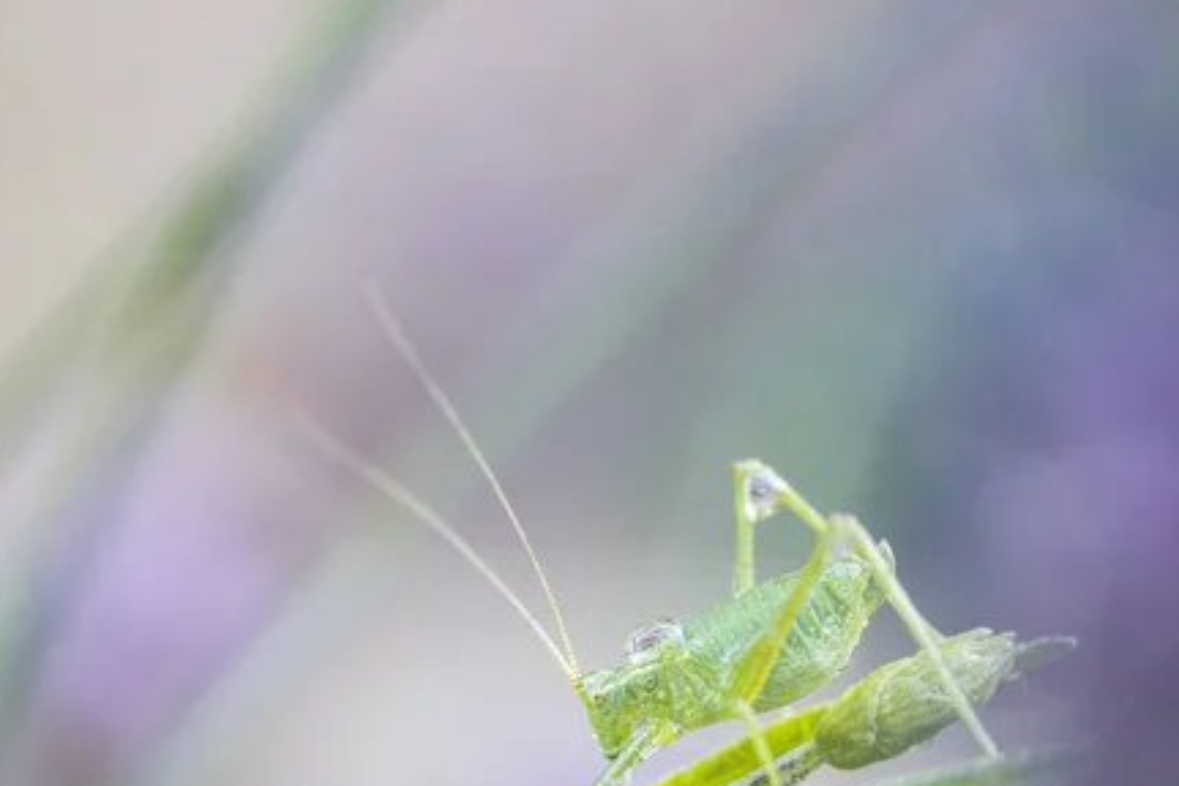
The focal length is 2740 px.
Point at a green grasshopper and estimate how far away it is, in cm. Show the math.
Position in the image: (713, 639)
Edges: (309, 432), (997, 749)
Size in pixels = √((997 - 309)² + (749 - 432)²) = 758 px
Real size ≈ 2.4 cm
Distance from the camera = focal length × real size / size in pixels = 2740 × 2.4 / 758 = 8.7 cm
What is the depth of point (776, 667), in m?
0.084
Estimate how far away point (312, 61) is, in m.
0.105
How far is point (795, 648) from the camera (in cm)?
8.4
